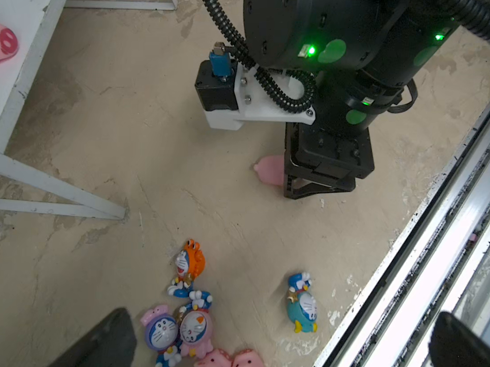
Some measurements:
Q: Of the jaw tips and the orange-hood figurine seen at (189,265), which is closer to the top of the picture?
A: the orange-hood figurine seen at (189,265)
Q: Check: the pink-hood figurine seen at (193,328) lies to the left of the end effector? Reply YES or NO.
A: YES
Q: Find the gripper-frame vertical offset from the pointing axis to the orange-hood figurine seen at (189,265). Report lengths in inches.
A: 5.1 inches down
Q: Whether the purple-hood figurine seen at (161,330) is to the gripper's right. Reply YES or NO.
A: NO
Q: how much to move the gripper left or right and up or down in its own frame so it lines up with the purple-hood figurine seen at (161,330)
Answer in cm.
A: 11.1 centimetres left, 16.6 centimetres down
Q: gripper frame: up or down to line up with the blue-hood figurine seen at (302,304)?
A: down
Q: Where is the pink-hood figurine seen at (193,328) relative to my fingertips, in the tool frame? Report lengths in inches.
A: 3.2 inches left, 6.5 inches down, 4.7 inches forward
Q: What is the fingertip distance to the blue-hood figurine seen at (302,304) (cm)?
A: 19.7 centimetres
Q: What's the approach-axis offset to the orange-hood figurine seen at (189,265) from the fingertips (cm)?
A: 15.6 centimetres
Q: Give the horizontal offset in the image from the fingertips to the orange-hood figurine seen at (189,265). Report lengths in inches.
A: 3.6 inches left
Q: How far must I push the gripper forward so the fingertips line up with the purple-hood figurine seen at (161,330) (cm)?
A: 11.9 centimetres
